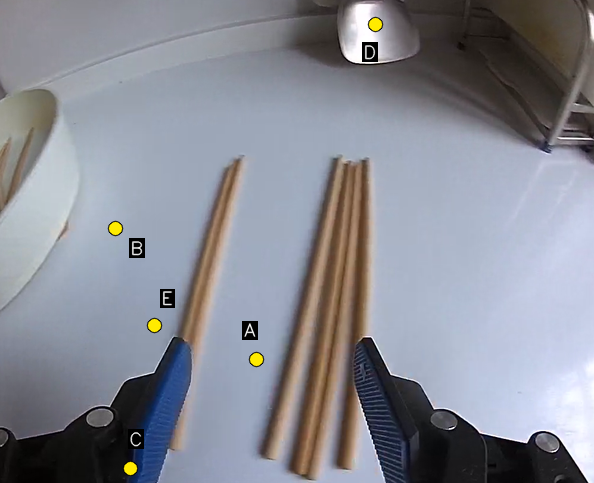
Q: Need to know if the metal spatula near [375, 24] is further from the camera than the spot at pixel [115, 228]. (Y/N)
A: Y.
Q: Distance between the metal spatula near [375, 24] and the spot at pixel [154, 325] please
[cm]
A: 36.6
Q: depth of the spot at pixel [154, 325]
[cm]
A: 23.4
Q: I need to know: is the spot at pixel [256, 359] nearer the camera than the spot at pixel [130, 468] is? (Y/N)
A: N.
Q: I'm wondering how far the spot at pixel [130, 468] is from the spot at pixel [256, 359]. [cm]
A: 15.9
